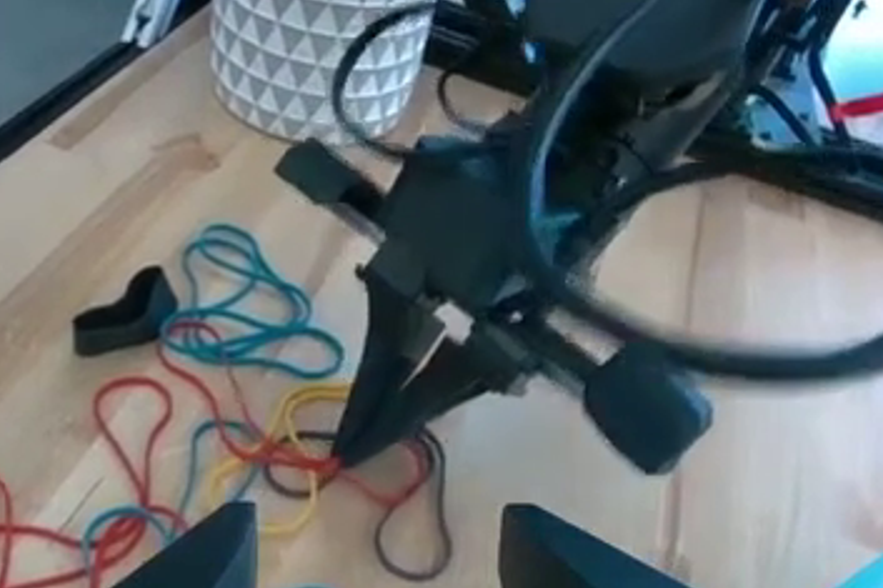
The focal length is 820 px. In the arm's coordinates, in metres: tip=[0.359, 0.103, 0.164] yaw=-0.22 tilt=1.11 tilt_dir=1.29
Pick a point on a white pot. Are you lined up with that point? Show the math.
White pot: pixel (293, 8)
Spot straight below the gripper: below the image
Offset right in the image ≈ -0.018 m
Offset up in the image ≈ 0.386 m
Image right, in the arm's axes = (cos(yaw), sin(yaw)) = (cos(-0.22), sin(-0.22)) = (0.976, -0.218)
Image up, in the arm's axes = (-sin(yaw), cos(yaw)) = (0.218, 0.976)
Move = offset right × image right + offset up × image up = -0.018 × (0.976, -0.218) + 0.386 × (0.218, 0.976) = (0.067, 0.381) m
Goal = tip + move = (0.359, 0.103) + (0.067, 0.381) = (0.426, 0.484) m
Length of the move = √(0.067² + 0.381²) = 0.387 m
Lined up (within 0.02 m)? 0.387 ≥ 0.02, so no
